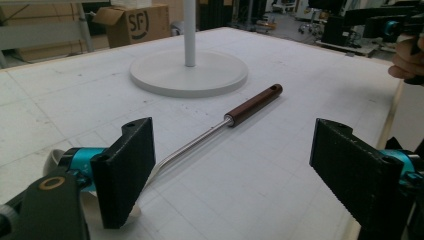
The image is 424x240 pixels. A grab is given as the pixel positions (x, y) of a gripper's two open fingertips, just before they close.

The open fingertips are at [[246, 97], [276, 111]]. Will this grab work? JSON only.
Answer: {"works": true}

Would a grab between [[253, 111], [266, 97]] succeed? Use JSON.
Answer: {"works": false, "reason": "too_narrow"}

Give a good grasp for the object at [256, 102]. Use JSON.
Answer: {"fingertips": [[232, 101], [268, 122]]}

